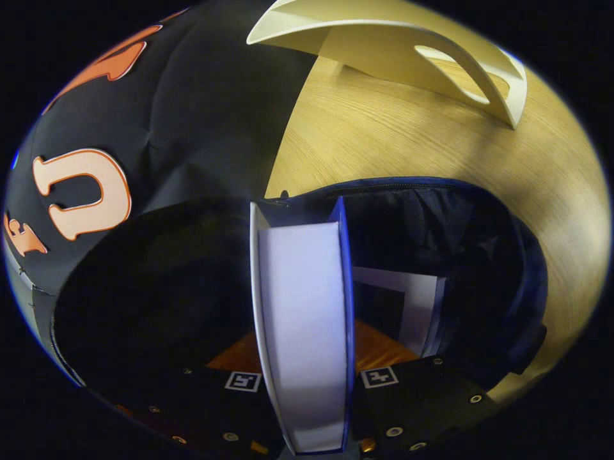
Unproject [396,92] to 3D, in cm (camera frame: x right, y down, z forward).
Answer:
(11.1, -19.3, 18.0)

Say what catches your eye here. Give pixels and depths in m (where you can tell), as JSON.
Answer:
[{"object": "table", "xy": [404, 147], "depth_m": 0.192}, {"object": "bookshelf", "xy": [404, 45]}]

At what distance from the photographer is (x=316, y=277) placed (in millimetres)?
81

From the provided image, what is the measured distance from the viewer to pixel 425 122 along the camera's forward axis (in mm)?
161

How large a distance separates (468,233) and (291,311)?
0.446 ft

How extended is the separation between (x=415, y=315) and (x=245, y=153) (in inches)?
19.49

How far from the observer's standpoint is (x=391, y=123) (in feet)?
0.657

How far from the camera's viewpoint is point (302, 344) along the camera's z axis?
0.071m

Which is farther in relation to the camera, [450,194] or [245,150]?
[245,150]

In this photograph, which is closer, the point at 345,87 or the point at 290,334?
the point at 290,334

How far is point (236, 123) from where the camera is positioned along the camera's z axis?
38.7 centimetres

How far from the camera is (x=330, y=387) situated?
0.062 m

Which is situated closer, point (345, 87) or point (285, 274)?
point (285, 274)

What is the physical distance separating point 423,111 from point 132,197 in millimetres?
584

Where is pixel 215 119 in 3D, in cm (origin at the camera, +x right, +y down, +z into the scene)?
(-19.7, -27.5, 35.5)

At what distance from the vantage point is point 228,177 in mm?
488

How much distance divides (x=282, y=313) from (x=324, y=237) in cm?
4.0

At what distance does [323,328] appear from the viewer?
7.3 centimetres
